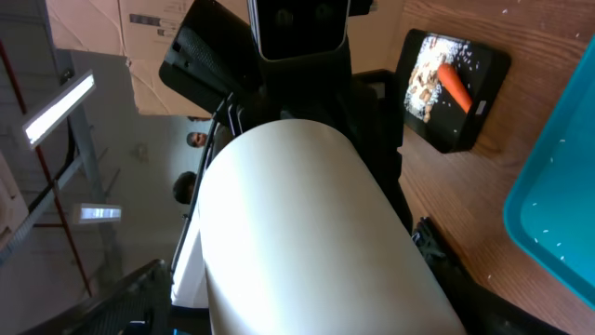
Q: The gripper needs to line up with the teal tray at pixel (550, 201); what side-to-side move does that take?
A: Right 12.8 in
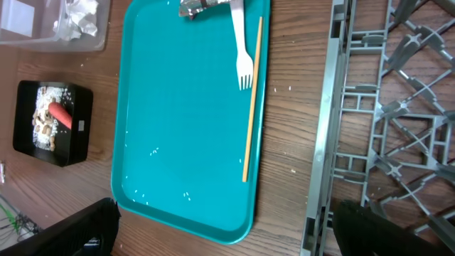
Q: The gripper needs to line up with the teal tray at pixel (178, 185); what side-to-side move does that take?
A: Left 3.3 in
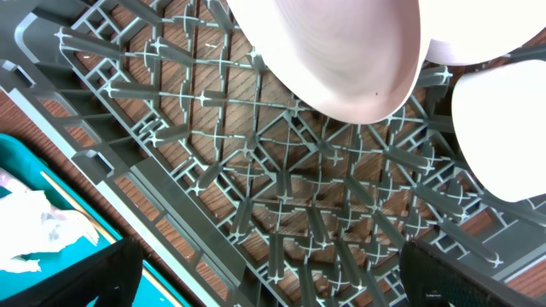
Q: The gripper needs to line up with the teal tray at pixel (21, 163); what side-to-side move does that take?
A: Left 11.6 in
